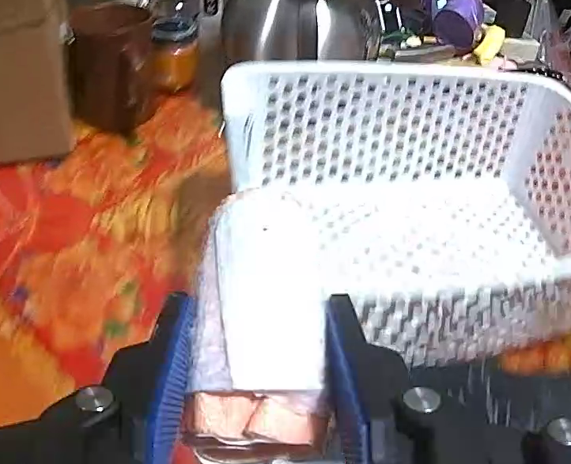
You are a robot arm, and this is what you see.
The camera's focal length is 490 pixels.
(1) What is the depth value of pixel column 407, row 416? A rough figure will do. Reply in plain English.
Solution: Approximately 0.08 metres.
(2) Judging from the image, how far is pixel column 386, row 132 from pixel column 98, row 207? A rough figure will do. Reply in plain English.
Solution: Roughly 0.25 metres in a straight line.
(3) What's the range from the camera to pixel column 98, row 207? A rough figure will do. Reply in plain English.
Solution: That's 0.39 metres.
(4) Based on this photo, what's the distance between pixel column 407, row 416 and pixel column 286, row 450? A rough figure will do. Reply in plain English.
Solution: Best guess: 0.04 metres.
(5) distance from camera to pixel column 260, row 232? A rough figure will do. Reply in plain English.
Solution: It's roughly 0.13 metres from the lens.
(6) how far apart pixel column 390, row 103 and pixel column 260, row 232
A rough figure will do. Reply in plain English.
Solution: I get 0.29 metres.
